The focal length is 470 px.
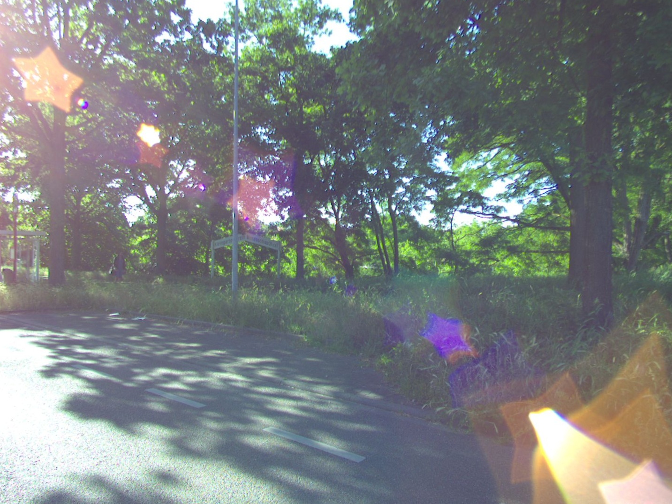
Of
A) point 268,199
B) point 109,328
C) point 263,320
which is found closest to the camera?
point 263,320

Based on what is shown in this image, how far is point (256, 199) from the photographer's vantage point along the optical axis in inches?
736

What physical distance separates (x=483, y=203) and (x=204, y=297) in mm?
15536

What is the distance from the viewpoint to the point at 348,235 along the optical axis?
20692 millimetres

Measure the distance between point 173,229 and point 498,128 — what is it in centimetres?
2548

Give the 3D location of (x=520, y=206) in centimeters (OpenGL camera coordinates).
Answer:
(939, 232, -2509)

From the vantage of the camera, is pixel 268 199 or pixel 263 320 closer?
pixel 263 320

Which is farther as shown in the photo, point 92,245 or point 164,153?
point 92,245

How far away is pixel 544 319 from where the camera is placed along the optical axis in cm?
656

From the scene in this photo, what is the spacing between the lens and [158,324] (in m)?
10.2

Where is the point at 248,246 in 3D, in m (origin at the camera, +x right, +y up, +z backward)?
(-5.51, 0.34, -28.91)

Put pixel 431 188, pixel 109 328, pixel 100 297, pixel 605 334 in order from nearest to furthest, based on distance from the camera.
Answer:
pixel 605 334 < pixel 109 328 < pixel 100 297 < pixel 431 188

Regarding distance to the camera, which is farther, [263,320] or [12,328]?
[12,328]

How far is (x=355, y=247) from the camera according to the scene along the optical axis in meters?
26.9

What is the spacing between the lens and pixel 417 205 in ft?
71.1

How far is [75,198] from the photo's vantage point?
98.1 ft

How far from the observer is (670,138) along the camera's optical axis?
6.99 meters

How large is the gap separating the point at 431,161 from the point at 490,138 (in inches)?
139

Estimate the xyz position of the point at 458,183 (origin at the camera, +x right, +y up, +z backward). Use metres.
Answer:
(6.46, 3.57, -25.60)

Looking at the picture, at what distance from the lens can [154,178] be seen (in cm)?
2269

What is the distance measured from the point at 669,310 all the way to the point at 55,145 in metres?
15.6

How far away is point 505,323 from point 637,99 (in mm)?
2657

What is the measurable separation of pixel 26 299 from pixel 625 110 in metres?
13.9
